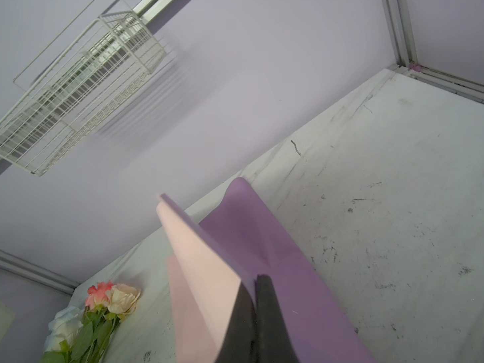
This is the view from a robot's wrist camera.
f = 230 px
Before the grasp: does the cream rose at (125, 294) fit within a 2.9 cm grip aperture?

Nope

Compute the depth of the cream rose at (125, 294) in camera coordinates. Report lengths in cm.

49.2

